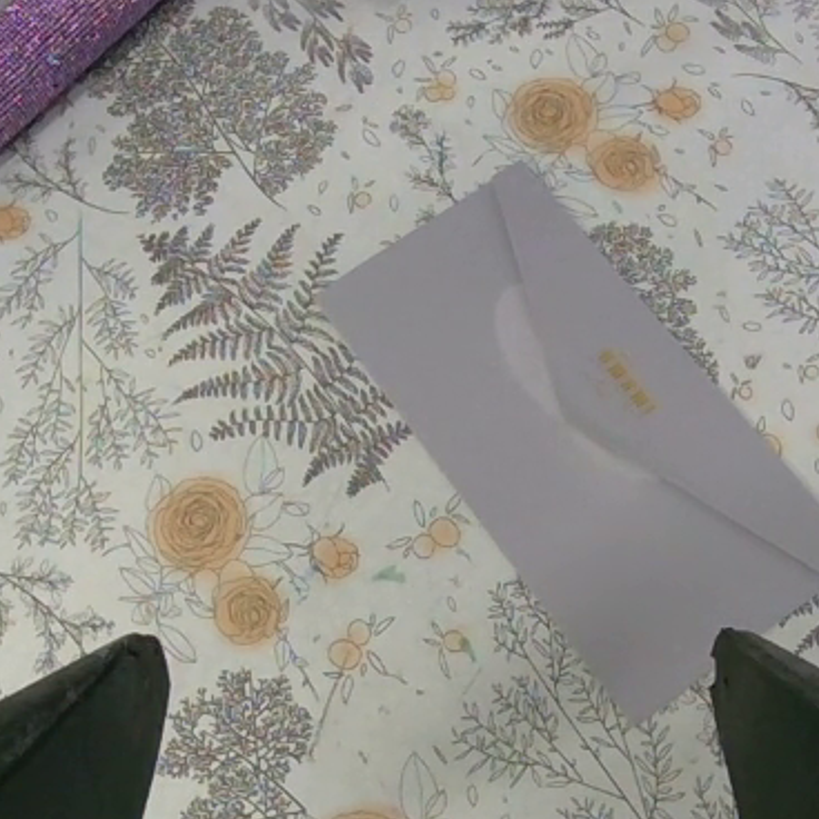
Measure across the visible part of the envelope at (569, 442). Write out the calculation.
Actual span ≈ 10.8 cm
Edge pixels: (474, 514), (686, 355)
Apparent span = √((686 - 474)² + (514 - 355)²) = 265 px
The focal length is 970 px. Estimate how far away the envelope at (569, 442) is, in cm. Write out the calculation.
Depth = focal length · actual span / apparent span = 970 · 10.8 / 265 = 39.5 cm
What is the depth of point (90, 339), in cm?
41.2
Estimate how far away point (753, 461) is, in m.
0.38
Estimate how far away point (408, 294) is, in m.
0.41
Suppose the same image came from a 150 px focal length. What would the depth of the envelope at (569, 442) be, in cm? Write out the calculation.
Depth = focal length · actual span / apparent span = 150 · 10.8 / 265 = 6.1 cm
